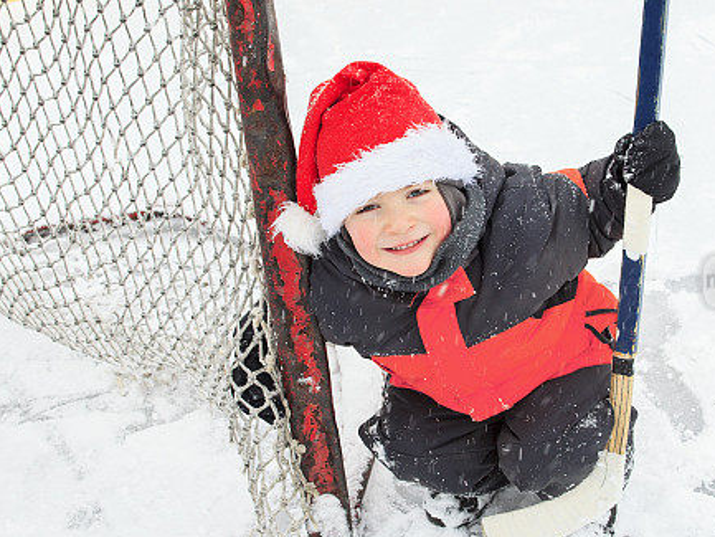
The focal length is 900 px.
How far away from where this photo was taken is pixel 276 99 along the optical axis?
1132 mm

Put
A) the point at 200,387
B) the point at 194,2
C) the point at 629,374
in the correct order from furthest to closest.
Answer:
the point at 200,387, the point at 629,374, the point at 194,2

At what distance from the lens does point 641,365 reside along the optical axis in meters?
1.89

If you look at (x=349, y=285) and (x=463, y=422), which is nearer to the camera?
(x=349, y=285)

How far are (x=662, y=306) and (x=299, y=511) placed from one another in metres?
0.96

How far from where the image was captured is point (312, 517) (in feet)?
5.20

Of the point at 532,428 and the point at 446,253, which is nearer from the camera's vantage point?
the point at 446,253

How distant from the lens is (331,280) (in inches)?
51.9

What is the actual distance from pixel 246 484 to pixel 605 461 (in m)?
0.70

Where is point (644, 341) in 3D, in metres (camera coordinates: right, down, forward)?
(0.64, 0.16, 1.95)

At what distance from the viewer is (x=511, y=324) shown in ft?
4.43

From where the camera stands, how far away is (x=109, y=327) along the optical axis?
1.86m

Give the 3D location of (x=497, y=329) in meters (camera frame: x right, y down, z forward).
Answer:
(0.21, 0.09, 1.35)

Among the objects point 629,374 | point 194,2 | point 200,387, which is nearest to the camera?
point 194,2

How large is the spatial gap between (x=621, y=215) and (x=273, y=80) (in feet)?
1.81

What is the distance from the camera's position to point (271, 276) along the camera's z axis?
1.29 meters

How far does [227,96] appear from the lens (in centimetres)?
118

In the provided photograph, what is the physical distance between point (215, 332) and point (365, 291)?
0.39m

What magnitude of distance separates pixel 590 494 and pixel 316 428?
0.48 meters

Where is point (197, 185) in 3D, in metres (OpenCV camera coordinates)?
(-0.23, -0.12, 1.31)

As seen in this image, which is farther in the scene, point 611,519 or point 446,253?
point 611,519

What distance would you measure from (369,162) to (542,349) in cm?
49

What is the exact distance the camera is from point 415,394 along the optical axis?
159cm
